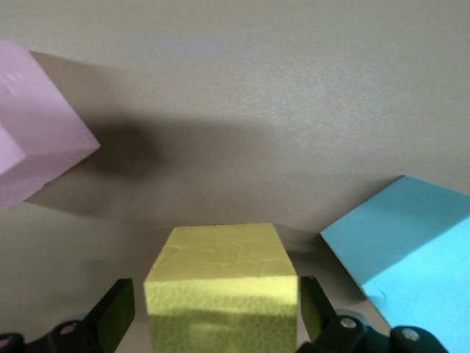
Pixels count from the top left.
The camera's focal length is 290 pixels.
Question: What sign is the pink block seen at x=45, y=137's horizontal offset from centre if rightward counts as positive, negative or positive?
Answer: negative

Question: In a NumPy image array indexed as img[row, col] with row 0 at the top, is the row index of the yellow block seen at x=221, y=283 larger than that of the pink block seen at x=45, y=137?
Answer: yes

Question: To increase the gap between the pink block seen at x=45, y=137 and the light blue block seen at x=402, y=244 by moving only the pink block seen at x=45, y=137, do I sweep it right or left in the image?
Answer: left

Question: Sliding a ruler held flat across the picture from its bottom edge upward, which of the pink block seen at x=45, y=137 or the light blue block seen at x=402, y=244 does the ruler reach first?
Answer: the light blue block

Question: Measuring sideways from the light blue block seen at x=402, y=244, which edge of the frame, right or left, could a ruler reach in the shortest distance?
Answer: right

